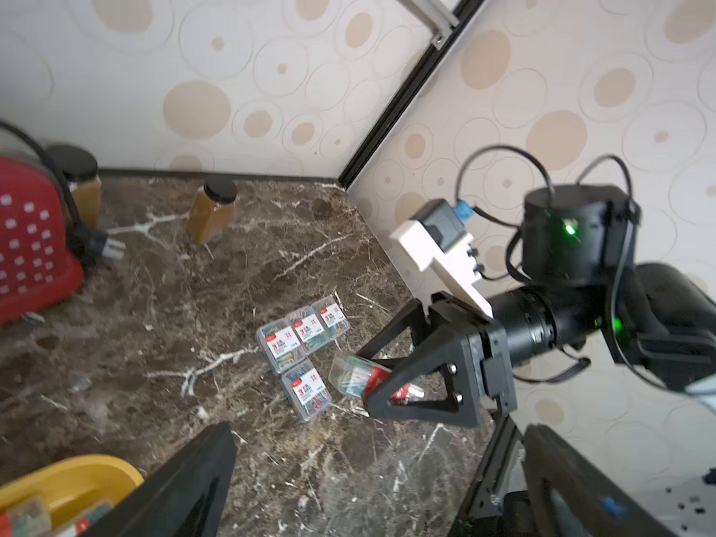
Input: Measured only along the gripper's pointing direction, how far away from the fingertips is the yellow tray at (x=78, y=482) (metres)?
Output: about 0.090 m
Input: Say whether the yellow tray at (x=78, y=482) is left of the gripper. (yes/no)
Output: yes
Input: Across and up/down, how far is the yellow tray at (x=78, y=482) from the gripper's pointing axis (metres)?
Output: 0.257 m to the left, then 0.182 m down
